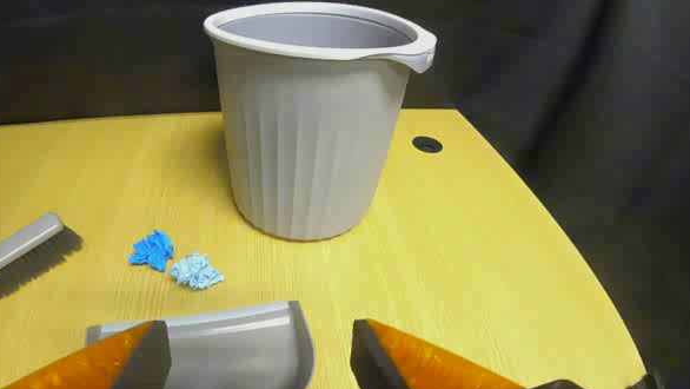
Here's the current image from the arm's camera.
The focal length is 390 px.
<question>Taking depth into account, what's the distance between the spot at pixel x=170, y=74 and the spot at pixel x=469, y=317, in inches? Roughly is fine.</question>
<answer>around 24 in</answer>
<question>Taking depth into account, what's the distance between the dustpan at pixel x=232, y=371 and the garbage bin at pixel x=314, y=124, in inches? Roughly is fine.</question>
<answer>around 10 in</answer>
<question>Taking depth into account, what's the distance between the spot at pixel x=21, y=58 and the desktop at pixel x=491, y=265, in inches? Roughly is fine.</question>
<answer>around 33 in</answer>
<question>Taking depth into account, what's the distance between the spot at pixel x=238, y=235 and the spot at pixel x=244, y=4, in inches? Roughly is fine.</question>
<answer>around 16 in</answer>
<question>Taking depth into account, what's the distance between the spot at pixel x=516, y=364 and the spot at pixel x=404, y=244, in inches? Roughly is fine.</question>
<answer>around 8 in</answer>
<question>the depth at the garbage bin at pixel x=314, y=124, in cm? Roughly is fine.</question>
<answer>around 33 cm</answer>
